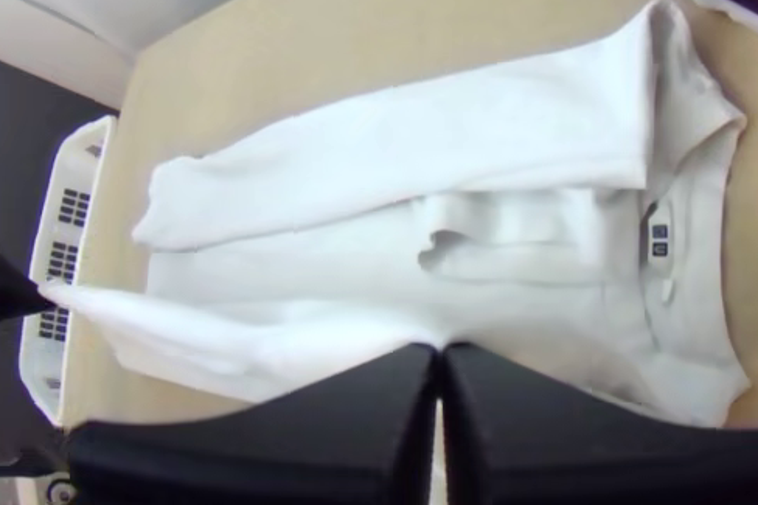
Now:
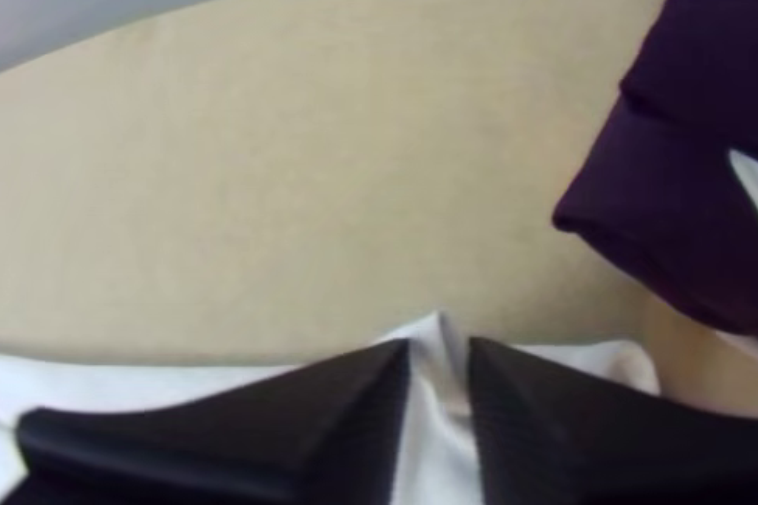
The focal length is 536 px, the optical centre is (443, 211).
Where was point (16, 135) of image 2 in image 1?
[308, 4]
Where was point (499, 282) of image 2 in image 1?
[621, 10]
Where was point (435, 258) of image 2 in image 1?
[589, 4]
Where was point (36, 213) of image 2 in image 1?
[336, 38]
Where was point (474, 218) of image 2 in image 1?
out of view
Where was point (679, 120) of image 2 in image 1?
out of view
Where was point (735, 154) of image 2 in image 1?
out of view
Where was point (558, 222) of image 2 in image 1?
out of view
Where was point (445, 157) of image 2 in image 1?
out of view
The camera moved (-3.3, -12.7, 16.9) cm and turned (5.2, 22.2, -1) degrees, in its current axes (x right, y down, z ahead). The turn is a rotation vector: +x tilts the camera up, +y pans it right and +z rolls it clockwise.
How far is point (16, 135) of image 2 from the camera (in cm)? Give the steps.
Match in image 1: (308, 4)
Lens distortion: too large to triangulate
Depth ≈ 28.5 cm
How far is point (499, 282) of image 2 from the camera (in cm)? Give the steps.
Match in image 1: (621, 10)
Lens distortion: too large to triangulate
Depth ≈ 18.7 cm
